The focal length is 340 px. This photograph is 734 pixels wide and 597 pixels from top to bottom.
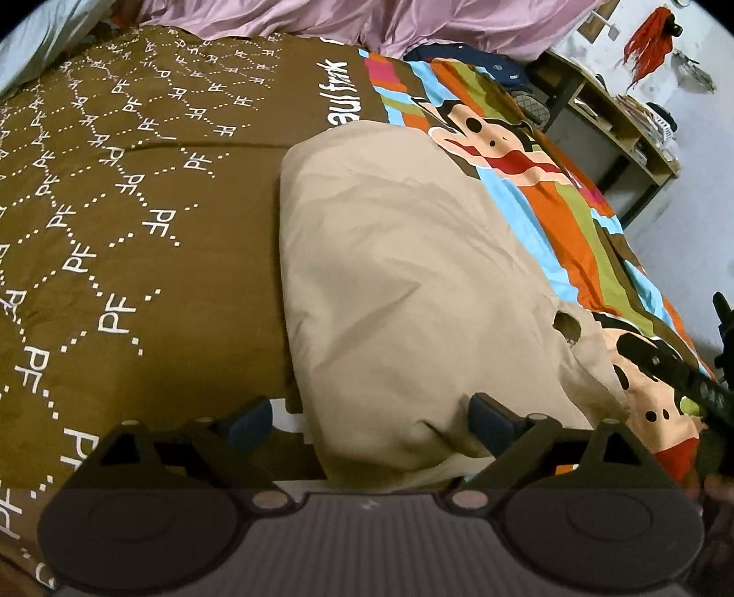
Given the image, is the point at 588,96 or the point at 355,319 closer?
the point at 355,319

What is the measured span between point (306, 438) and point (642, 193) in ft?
7.455

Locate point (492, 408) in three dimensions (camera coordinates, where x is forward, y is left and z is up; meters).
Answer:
(0.124, -0.048, -0.035)

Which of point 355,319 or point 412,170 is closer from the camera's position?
point 355,319

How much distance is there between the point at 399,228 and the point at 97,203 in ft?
0.885

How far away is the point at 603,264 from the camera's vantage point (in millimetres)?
444

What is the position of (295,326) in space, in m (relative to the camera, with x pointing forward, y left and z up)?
(0.187, 0.042, -0.004)

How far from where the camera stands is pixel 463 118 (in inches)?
25.04

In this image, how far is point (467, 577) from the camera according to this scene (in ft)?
0.127

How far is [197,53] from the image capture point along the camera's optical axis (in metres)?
0.445

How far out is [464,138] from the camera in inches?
22.75

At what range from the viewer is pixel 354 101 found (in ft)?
1.650

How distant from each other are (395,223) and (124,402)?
0.202 metres

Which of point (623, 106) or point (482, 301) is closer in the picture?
point (482, 301)

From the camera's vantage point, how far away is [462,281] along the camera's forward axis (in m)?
0.192

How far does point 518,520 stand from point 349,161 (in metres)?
0.269

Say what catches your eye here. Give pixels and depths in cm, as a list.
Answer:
- folded beige garment (404, 276): 18.0 cm
- brown patterned cover (115, 207): 22.6 cm

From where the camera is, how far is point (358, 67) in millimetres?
639
